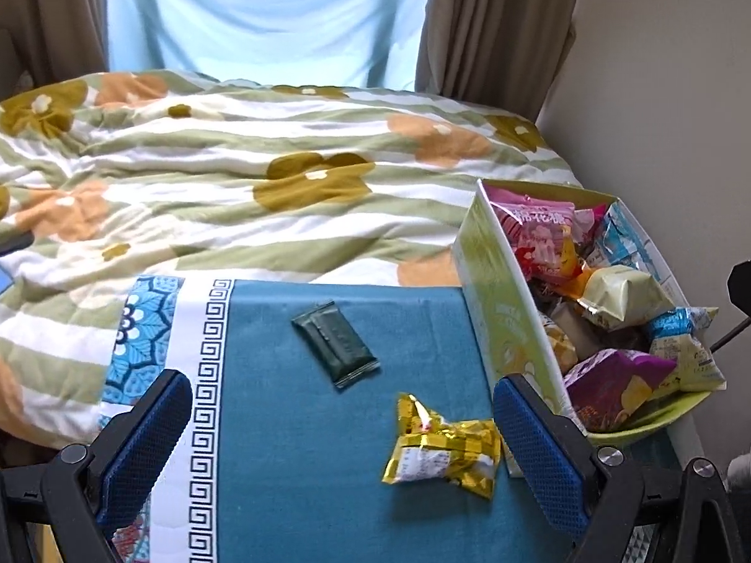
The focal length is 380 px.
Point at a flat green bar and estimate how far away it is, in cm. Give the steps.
Location: (336, 344)
Endpoints: (316, 357), (354, 331)
Size in pixels = sqrt((354 - 316)^2 + (357 - 331)^2) = 46 px
True size ≈ 5.0 cm
Distance = focal length * true size / size in pixels = 380 * 5.0 / 46 = 41.3 cm
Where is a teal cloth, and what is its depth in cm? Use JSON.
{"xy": [344, 560], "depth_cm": 25.7}
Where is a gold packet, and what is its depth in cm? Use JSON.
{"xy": [441, 451], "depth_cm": 29.0}
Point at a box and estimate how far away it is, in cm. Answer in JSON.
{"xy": [499, 312], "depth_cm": 35.7}
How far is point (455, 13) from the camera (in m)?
1.070
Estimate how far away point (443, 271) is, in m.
0.722
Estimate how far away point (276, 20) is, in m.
1.187
